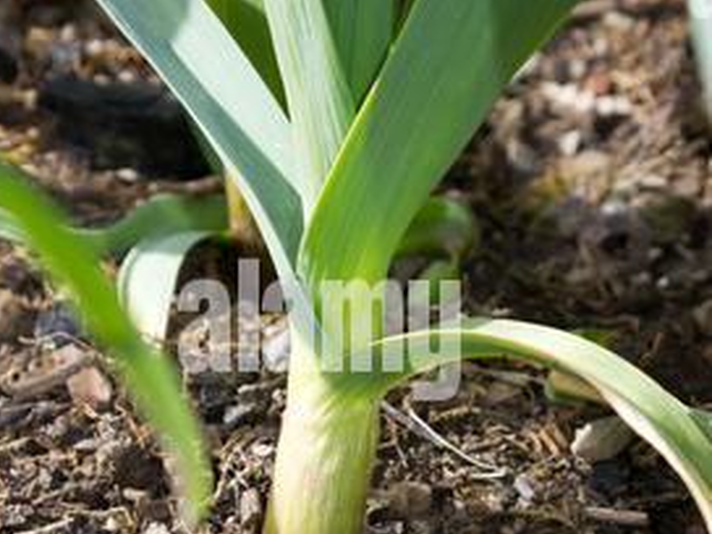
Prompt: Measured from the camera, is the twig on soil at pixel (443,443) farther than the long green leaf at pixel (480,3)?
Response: Yes.

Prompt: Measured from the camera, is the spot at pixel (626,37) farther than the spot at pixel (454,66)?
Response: Yes.

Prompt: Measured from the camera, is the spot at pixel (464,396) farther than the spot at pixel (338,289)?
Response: Yes.

